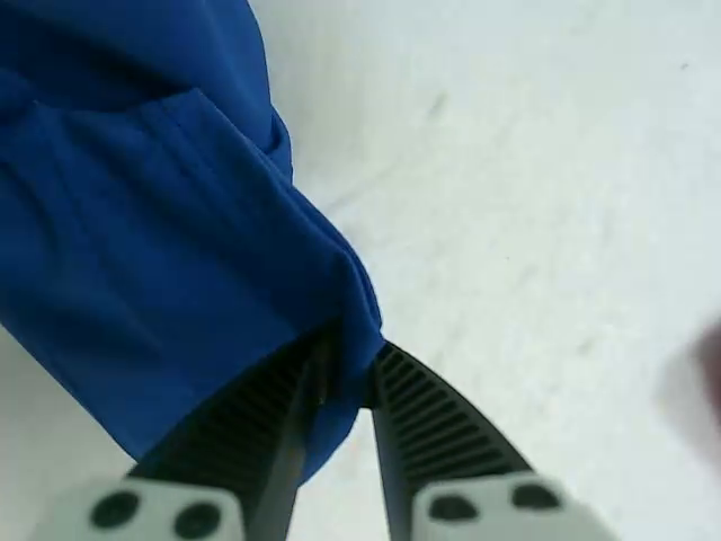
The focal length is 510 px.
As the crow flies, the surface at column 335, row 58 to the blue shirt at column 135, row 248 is 3.7 in.
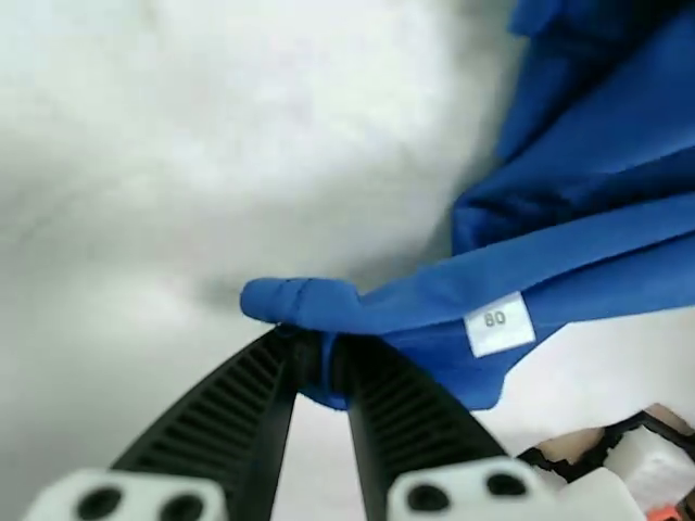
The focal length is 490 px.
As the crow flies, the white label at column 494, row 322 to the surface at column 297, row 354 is 2.0 in.
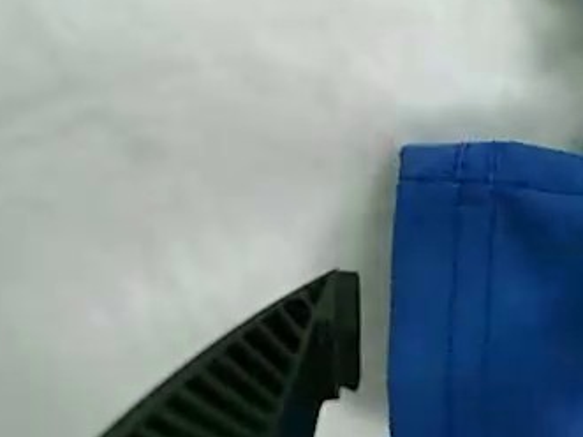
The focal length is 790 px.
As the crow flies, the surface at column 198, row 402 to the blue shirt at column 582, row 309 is 2.6 in.
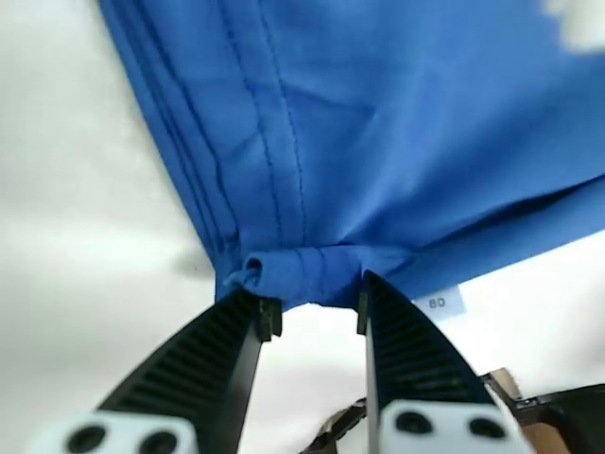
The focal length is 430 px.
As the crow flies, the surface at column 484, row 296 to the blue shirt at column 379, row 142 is 4.0 in.
